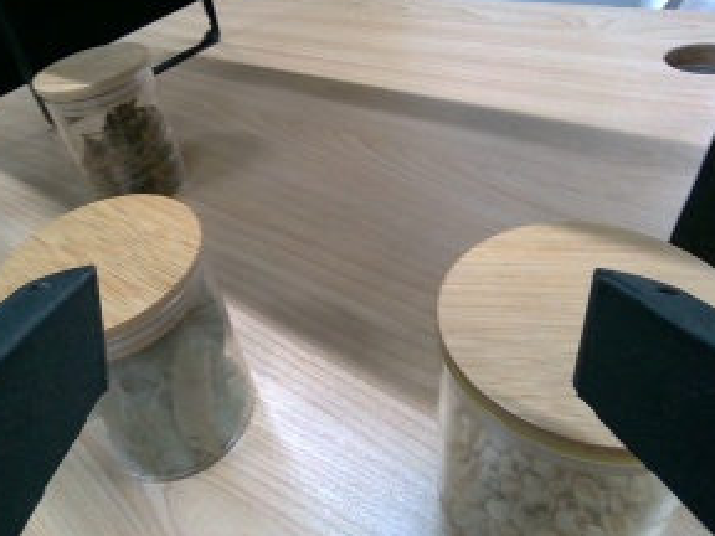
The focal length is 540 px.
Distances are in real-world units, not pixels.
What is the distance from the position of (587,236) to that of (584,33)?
1.179ft

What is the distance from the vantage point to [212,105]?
42.7 centimetres

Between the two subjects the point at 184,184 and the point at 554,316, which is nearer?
the point at 554,316

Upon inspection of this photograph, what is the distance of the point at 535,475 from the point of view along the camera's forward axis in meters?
0.126

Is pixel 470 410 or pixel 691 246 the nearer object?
pixel 470 410

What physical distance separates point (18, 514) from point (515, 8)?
0.540 metres

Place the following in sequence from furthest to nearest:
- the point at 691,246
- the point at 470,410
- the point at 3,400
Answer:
the point at 691,246 > the point at 470,410 > the point at 3,400

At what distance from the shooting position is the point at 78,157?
0.993 feet

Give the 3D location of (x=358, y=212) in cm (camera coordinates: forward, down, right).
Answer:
(30.3, -3.1, 0.0)

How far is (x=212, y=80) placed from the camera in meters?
0.468

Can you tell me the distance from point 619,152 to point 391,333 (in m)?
0.181

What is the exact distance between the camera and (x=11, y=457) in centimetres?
5.9

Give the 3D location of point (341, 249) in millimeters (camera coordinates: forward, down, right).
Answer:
(281, -10, -9)

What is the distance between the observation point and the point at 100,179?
310 millimetres

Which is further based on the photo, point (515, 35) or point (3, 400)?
point (515, 35)

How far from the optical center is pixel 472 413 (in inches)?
4.97

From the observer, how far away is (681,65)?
1.277 feet

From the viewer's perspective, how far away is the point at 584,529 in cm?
13.6

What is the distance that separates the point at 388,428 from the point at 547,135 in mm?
221

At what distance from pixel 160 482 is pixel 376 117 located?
276 mm

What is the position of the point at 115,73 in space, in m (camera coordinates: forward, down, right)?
(0.273, -0.105, -0.129)

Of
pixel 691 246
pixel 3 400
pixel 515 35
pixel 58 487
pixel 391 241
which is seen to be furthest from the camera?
pixel 515 35

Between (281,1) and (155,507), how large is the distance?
1.903 ft
